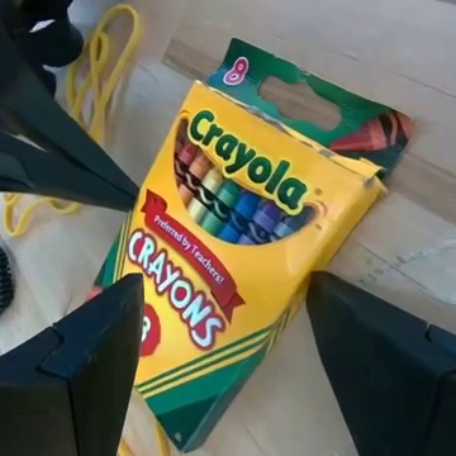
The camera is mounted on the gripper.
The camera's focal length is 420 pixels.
how far should the hand go to the side and up or down to be in front of the crayon box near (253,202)
Answer in a sentence.
Before approaching the crayon box, the arm must first move 0.6 cm to the right and 2.0 cm up.
How far is the crayon box in front of your fingers, counting only the gripper's forward direction? Answer in a sentence.
In the gripper's forward direction, the gap from the tips to the crayon box measures 1.9 cm.
